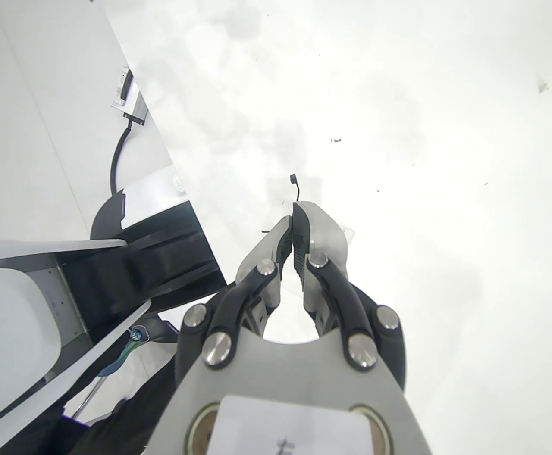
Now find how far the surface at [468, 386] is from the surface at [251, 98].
439 mm
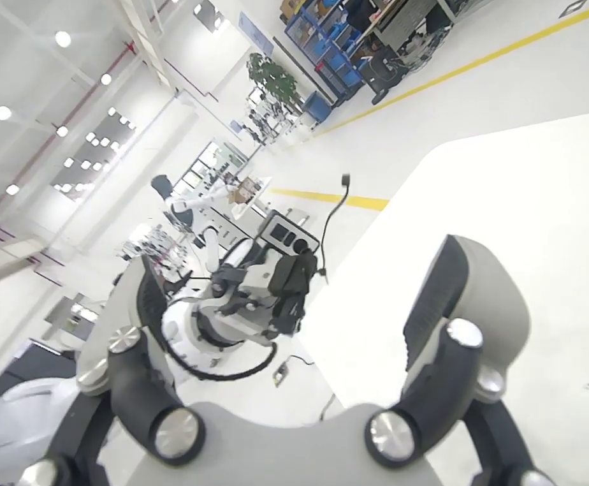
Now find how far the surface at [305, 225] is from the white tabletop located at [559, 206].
2454 mm
